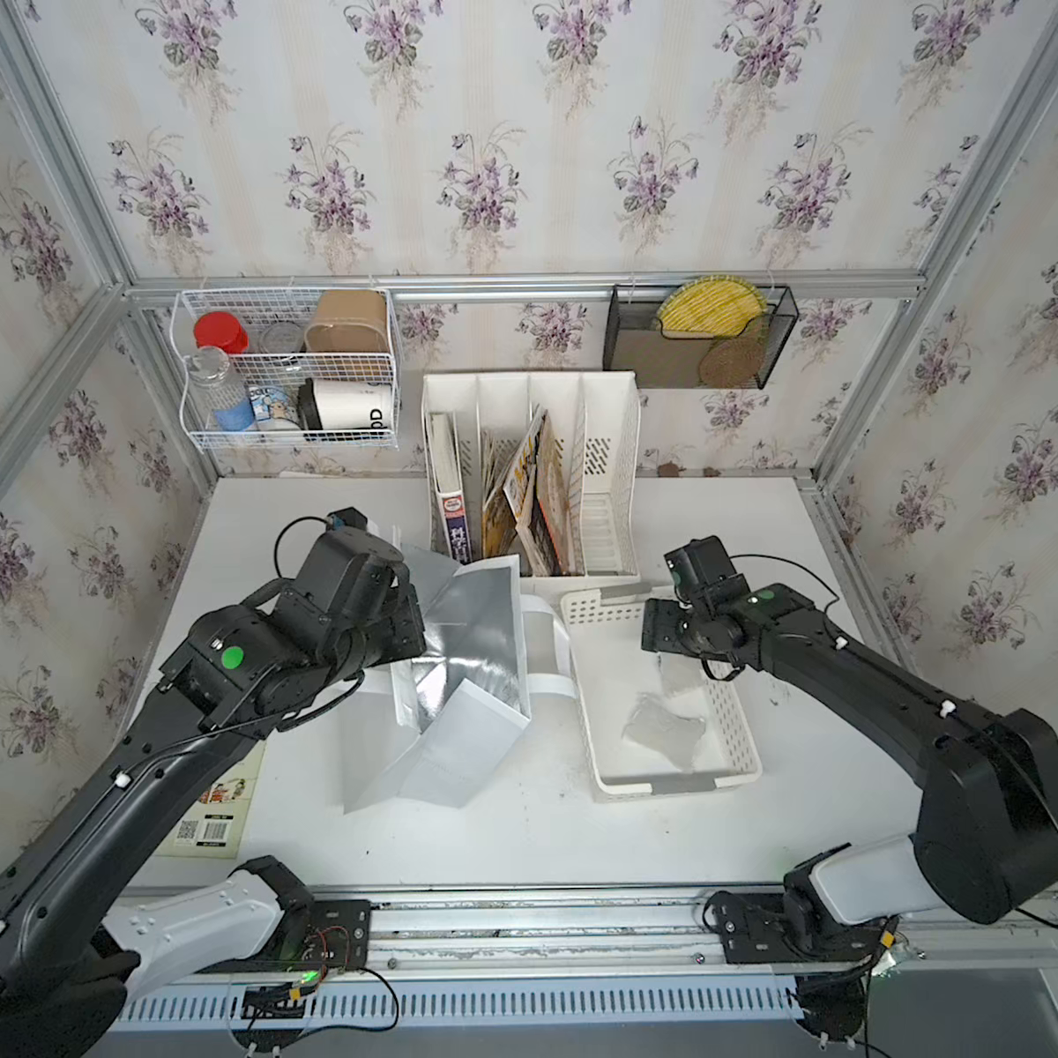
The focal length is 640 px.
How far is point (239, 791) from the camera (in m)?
0.852
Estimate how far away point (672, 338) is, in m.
0.965
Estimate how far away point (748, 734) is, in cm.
82.5
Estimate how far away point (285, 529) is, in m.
0.551
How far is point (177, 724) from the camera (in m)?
0.405
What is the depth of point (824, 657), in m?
0.547
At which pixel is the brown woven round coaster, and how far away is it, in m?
(735, 361), 0.983 m
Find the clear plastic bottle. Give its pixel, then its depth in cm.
(226, 398), 92.9 cm
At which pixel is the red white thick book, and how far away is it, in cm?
(451, 495), 86.4 cm
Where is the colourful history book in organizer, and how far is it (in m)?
(551, 540), 0.955 m
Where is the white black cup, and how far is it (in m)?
(323, 404), 0.958 m
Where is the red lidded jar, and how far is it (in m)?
(220, 329), 0.931 m
